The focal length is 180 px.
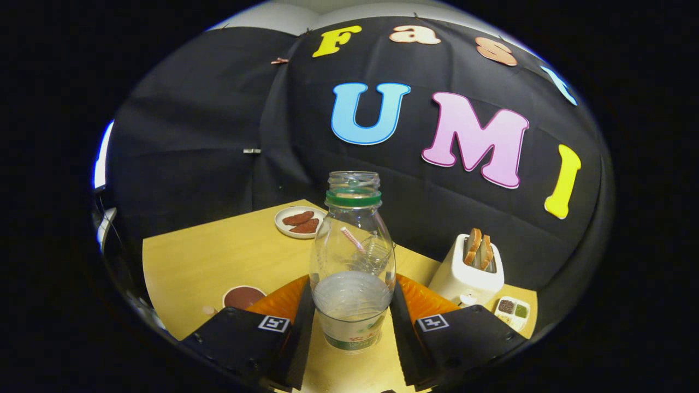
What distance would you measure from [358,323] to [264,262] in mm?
400

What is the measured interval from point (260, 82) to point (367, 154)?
90.0 centimetres

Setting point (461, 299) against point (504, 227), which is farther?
point (504, 227)

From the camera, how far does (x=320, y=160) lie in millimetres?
782

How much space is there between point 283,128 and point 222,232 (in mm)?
729

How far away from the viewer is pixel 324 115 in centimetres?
71.4

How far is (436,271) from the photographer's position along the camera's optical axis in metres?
0.45

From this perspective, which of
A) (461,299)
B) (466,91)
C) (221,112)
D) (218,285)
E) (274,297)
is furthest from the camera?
(221,112)

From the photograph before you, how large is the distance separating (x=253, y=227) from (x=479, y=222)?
2.542 feet

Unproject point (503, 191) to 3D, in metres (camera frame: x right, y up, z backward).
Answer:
(0.467, 0.045, -0.416)

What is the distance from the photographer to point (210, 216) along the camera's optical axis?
0.81 metres

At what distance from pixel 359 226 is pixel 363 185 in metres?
0.03

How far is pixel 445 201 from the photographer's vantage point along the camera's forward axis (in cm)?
53.1

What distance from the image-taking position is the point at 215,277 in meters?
0.30

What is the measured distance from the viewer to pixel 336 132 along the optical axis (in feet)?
2.29

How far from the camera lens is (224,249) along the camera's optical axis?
1.347 feet

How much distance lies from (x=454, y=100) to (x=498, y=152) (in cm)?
23.9

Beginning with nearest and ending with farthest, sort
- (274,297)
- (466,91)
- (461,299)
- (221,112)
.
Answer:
(274,297) < (461,299) < (466,91) < (221,112)

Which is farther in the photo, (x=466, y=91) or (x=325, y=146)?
(x=325, y=146)

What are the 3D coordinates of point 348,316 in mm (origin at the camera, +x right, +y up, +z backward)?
(-4, -83, -93)

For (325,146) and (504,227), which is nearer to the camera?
(504,227)

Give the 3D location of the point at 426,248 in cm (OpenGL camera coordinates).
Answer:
(26.6, -18.7, -60.1)

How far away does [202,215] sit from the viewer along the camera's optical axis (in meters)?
0.76
